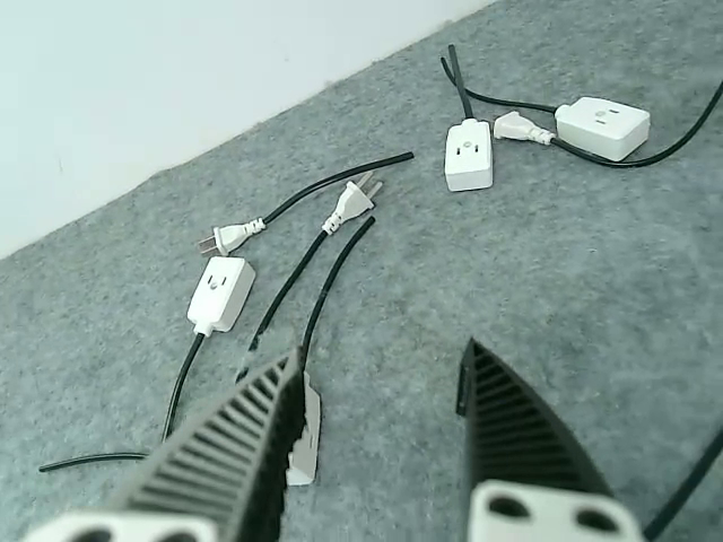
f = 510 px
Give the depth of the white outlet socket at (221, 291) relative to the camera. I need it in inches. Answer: Around 13.4 in
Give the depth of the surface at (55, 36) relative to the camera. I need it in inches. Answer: Around 15.2 in
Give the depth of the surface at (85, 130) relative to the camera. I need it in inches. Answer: Around 17.3 in
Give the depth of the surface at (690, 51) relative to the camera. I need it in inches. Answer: Around 14.1 in
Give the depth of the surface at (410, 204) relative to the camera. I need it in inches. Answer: Around 14.1 in
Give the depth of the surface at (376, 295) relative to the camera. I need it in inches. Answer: Around 12.6 in
